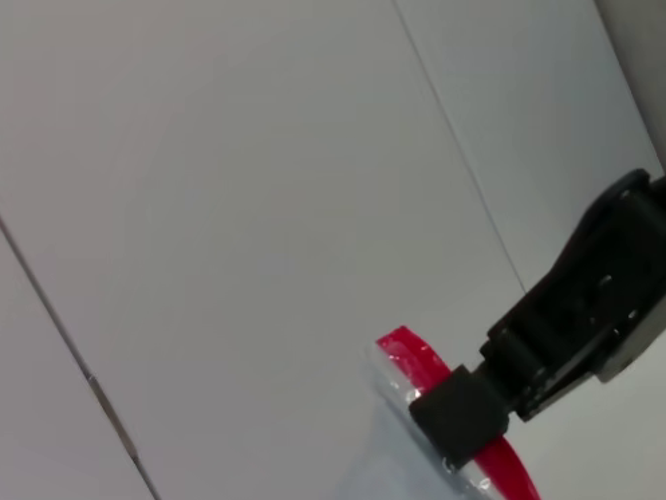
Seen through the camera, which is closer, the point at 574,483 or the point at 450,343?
the point at 574,483

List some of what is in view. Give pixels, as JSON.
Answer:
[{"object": "red zipper", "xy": [516, 496]}]

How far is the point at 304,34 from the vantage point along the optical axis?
21.17 inches

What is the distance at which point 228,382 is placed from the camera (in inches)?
17.27

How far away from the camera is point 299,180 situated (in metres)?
0.507

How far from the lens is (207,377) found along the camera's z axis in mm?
430

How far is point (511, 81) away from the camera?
71.2 centimetres

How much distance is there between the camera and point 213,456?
42.2cm

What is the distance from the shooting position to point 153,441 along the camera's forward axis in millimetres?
401

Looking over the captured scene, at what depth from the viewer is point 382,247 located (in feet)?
1.798

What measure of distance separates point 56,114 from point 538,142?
0.452 metres

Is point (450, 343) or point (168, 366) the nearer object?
point (168, 366)

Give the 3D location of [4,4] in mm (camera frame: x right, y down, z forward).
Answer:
(-156, -117, 396)

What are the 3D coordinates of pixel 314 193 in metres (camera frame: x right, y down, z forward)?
(-0.012, -0.036, 0.514)

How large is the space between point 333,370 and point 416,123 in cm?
20.8

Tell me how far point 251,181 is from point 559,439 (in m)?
0.235

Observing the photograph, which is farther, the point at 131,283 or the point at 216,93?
the point at 216,93

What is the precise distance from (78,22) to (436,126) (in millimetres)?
286
